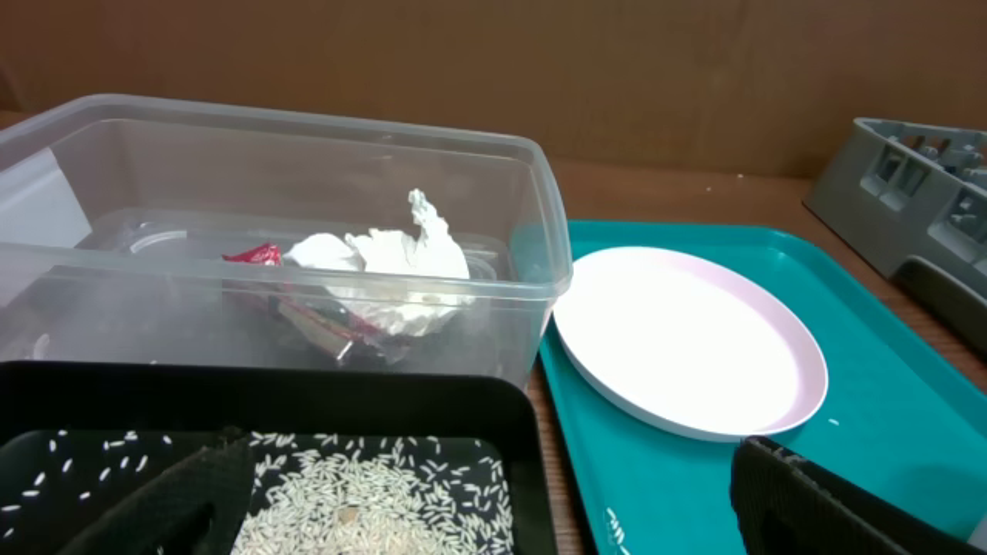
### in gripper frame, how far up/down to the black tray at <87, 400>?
down: 88 mm

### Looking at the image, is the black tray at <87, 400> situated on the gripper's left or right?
left

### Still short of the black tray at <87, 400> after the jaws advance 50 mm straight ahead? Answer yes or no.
yes

